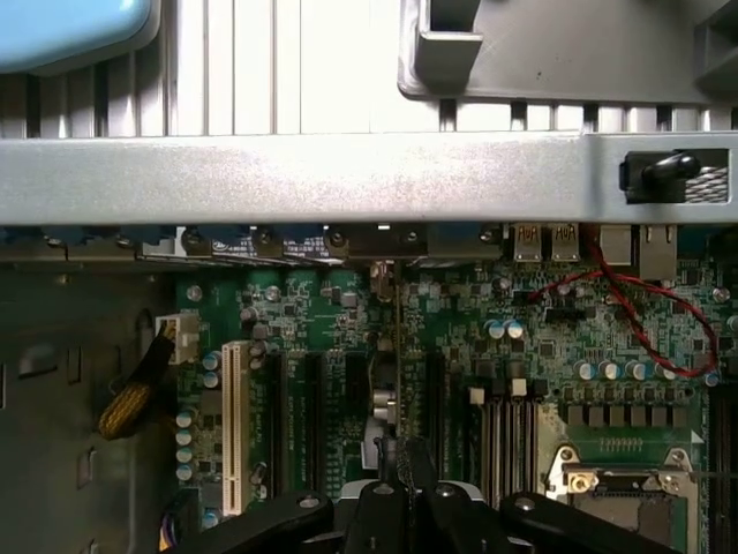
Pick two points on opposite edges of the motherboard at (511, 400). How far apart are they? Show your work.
Real span ≈ 27.6 cm
Endpoints: (177, 383), (709, 411)
Span in pixels = √((709 - 177)² + (411 - 383)²) = 533 px
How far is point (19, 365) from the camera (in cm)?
14.8
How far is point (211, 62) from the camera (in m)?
0.255
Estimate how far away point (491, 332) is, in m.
0.226
